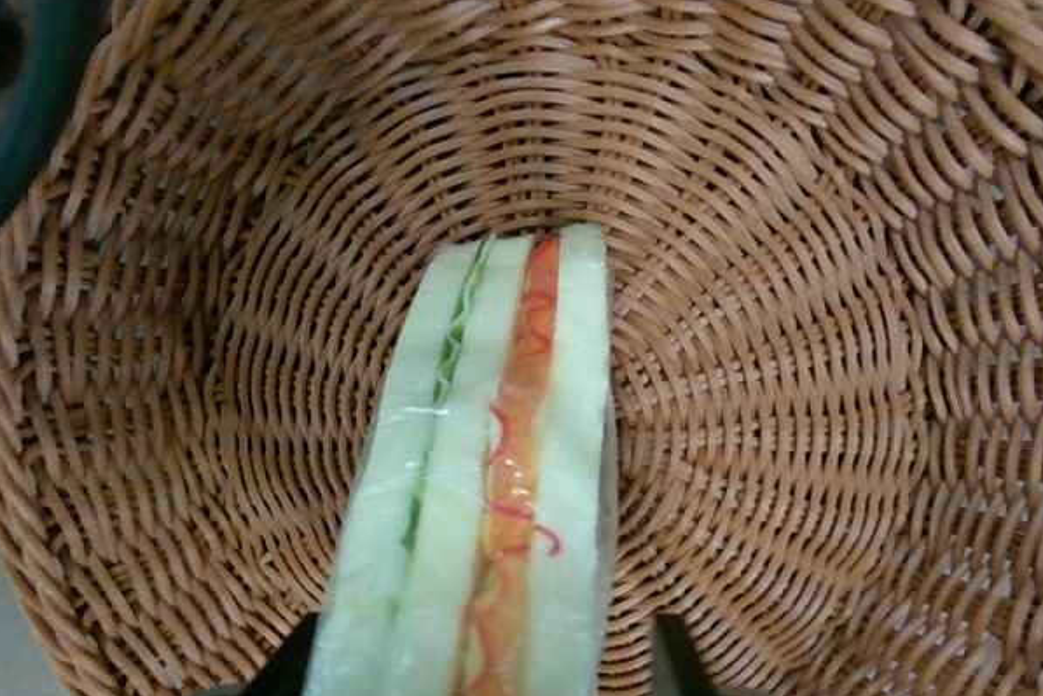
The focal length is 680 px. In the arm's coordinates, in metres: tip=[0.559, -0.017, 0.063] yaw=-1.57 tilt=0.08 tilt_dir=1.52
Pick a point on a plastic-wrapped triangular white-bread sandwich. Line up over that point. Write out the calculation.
Plastic-wrapped triangular white-bread sandwich: at (483, 567)
Where the gripper would land: (499, 635)
Gap right in the picture ≈ 0.003 m
Gap up in the picture ≈ 0.031 m
Picture right, in the arm's axes = (cos(yaw), sin(yaw)) = (cos(-1.57), sin(-1.57)) = (0.001, -1.000)
Picture up, in the arm's axes = (-sin(yaw), cos(yaw)) = (1.000, 0.001)
Move = gap right × picture right + gap up × picture up = 0.003 × (0.001, -1.000) + 0.031 × (1.000, 0.001) = (0.031, -0.003) m
Target = tip + move = (0.559, -0.017) + (0.031, -0.003) = (0.590, -0.020) m
Length of the move = √(0.031² + (-0.003)²) = 0.031 m
Already lined up (within 0.02 m)? 0.031 ≥ 0.02, so no
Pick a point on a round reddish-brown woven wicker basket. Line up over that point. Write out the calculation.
Round reddish-brown woven wicker basket: at (860, 340)
Where the gripper would land: (499, 635)
Gap right in the picture ≈ 0.098 m
Gap up in the picture ≈ 0.068 m
Picture right, in the arm's axes = (cos(yaw), sin(yaw)) = (cos(-1.57), sin(-1.57)) = (0.001, -1.000)
Picture up, in the arm's axes = (-sin(yaw), cos(yaw)) = (1.000, 0.001)
Move = gap right × picture right + gap up × picture up = 0.098 × (0.001, -1.000) + 0.068 × (1.000, 0.001) = (0.068, -0.098) m
Target = tip + move = (0.559, -0.017) + (0.068, -0.098) = (0.627, -0.115) m
Length of the move = √(0.068² + (-0.098)²) = 0.119 m
Already lined up (within 0.02 m)? 0.119 ≥ 0.02, so no
